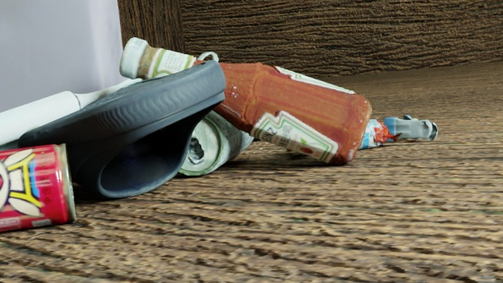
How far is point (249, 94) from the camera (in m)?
0.609
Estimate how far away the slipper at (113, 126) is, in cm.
57.8
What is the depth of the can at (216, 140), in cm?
72.4
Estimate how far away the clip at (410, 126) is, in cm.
72.9
